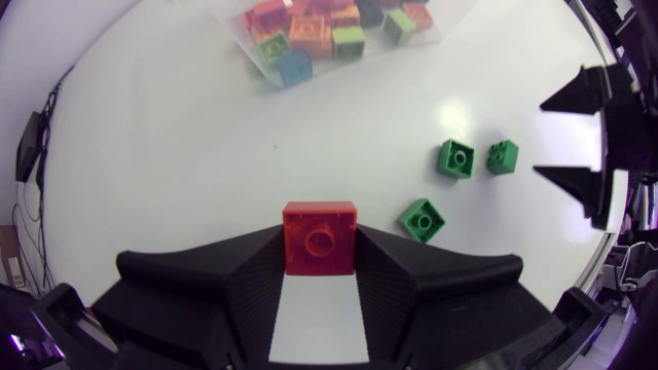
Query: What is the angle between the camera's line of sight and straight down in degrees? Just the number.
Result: 4
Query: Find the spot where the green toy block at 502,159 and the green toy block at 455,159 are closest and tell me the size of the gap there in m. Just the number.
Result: 0.029
